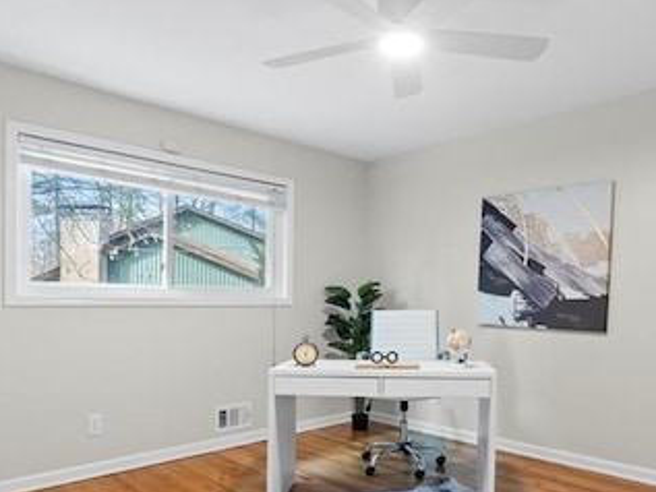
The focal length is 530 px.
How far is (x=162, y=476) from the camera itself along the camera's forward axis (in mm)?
3323

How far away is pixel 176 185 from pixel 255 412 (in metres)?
1.78

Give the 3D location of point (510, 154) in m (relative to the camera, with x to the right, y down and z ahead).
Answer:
(1.37, -0.66, 3.94)

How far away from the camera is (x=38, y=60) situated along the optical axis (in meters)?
3.29

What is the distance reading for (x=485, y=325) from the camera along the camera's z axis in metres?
3.92

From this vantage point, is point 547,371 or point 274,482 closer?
point 274,482

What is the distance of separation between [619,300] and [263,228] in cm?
277

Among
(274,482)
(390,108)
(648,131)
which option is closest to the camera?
(274,482)

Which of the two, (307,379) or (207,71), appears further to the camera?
(207,71)

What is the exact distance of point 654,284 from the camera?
9.97 ft

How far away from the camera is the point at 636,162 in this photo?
322 centimetres

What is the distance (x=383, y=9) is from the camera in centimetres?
232

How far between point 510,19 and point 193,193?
247 centimetres

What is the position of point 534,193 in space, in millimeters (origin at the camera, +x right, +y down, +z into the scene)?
(1482, -361, 3710)

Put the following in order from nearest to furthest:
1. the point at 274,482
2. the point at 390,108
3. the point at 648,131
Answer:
the point at 274,482 < the point at 648,131 < the point at 390,108

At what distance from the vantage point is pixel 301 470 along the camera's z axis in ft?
11.0

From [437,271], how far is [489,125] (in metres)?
1.20

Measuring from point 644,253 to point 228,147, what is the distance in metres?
3.00

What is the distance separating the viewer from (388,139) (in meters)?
4.44

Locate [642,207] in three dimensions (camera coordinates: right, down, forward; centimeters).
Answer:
(196, -23, 316)

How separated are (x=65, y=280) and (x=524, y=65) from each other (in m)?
3.04

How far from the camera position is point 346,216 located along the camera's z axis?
16.2 feet
